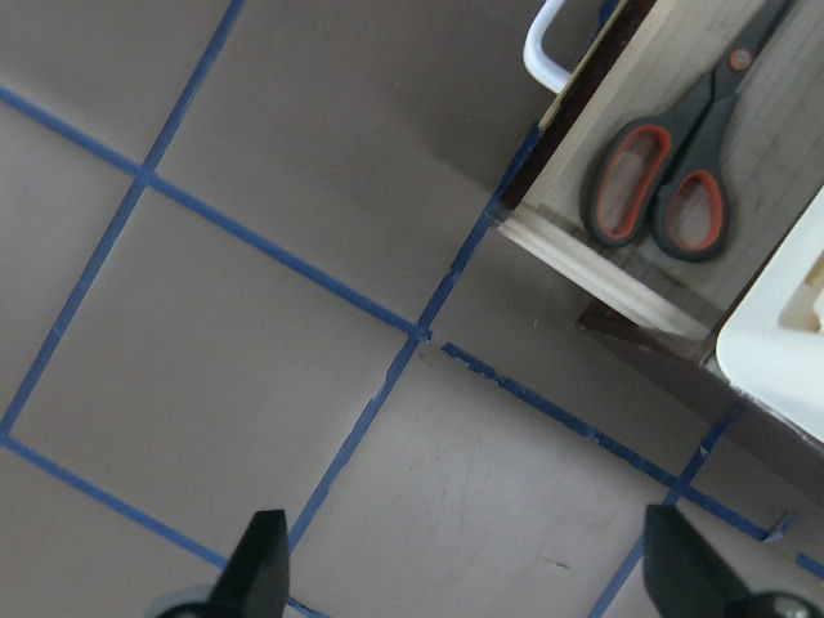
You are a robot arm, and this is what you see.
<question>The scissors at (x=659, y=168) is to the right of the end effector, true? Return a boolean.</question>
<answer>True</answer>
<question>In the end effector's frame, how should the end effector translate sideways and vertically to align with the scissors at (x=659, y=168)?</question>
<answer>130mm right, then 120mm up</answer>
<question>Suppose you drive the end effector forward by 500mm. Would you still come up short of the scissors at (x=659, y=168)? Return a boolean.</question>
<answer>False</answer>
